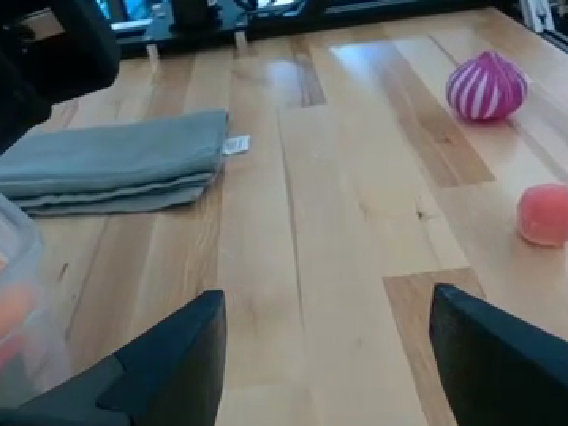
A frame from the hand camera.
The forward offset of the grey cloth at (125, 168) from the gripper's fingertips along the gripper's pointing direction is 26.6 cm.
The horizontal offset in the image from the tool tip to the grey cloth at (125, 168) is 12.1 cm left.
Along where the gripper points, the separation between its tips and the orange ball at (548, 205) is 15.3 cm.
